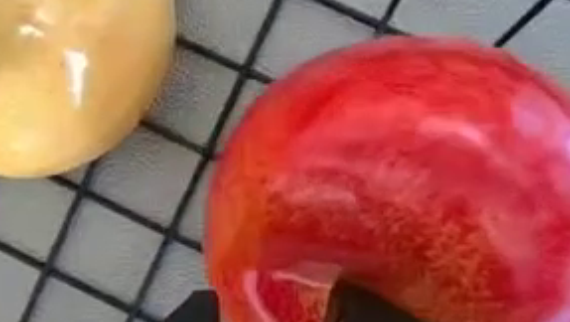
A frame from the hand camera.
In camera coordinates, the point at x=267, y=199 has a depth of 0.105 m.
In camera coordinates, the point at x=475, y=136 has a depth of 0.103 m.
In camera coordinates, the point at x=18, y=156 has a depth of 0.138 m.
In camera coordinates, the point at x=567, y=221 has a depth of 0.104 m.
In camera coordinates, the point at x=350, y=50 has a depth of 0.117 m.
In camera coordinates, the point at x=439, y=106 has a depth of 0.105 m.
